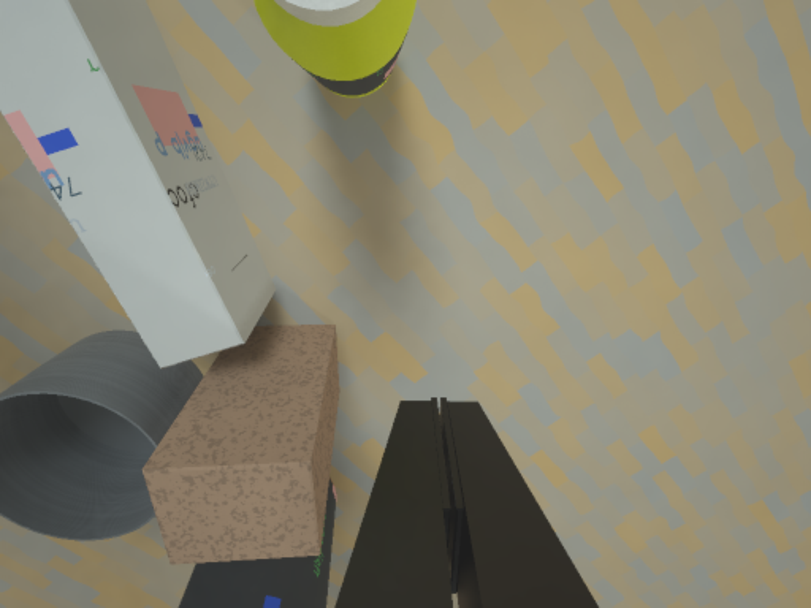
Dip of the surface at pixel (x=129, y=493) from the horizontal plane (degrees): 89
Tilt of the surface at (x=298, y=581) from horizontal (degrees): 90
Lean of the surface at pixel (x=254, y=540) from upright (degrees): 90
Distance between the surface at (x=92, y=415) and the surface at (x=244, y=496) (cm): 17.2
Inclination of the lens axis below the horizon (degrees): 67
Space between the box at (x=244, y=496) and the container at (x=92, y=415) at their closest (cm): 2.1
